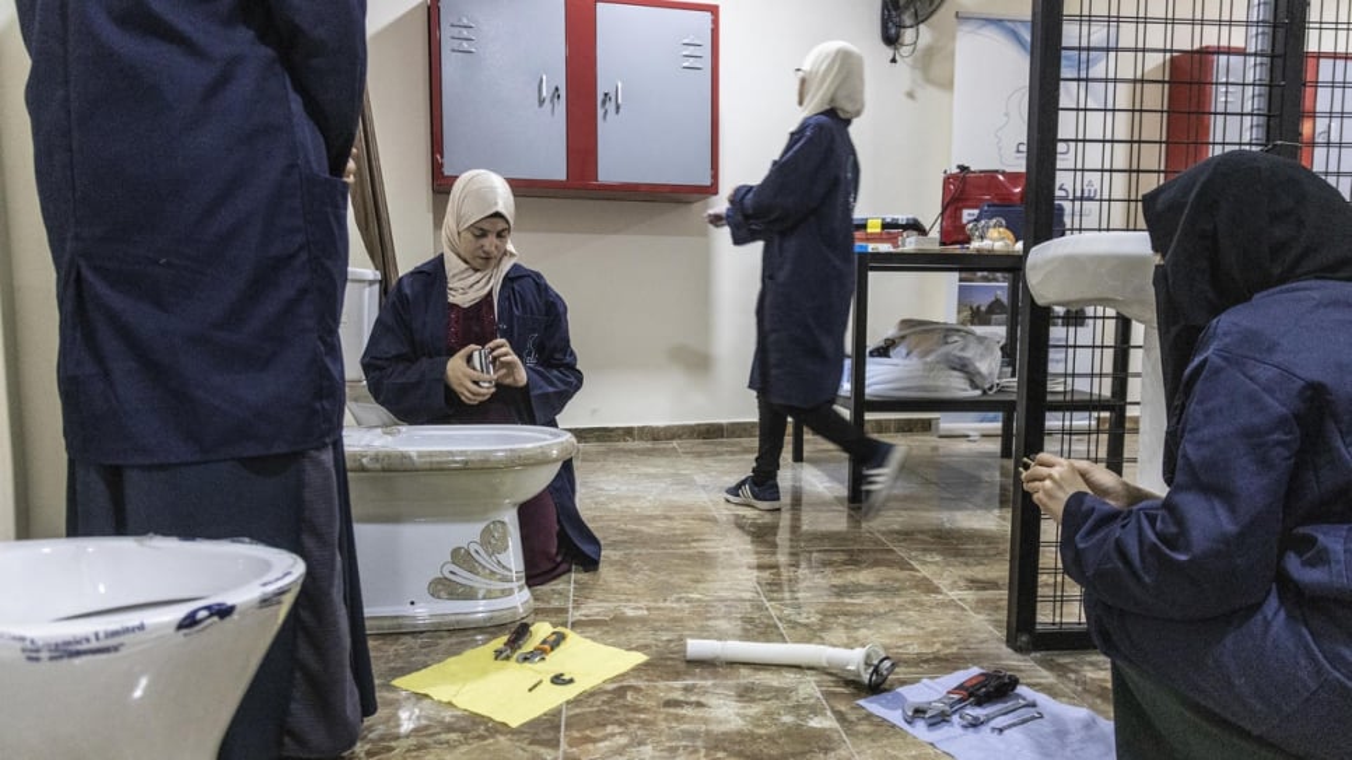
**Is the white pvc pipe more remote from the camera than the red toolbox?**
no

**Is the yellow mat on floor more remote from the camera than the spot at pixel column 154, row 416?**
yes

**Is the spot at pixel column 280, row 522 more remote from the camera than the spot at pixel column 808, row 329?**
no

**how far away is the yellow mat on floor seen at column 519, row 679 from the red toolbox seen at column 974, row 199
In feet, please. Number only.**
8.7

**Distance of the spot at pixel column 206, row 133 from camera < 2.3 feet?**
no

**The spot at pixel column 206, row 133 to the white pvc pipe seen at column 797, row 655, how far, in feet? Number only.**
4.3

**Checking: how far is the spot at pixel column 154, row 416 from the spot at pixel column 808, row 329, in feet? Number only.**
5.5

